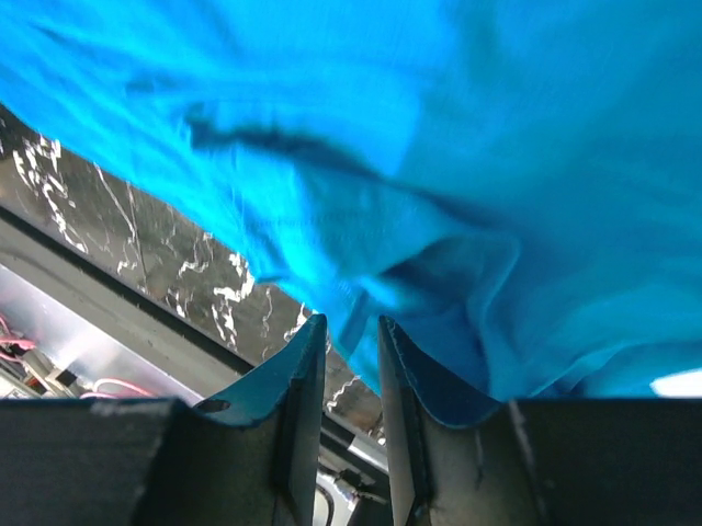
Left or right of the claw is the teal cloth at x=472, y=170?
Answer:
Right
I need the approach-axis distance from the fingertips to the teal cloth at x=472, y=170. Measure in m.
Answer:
0.022 m
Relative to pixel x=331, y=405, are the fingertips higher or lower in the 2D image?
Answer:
Higher
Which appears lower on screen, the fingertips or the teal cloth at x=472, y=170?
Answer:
The fingertips
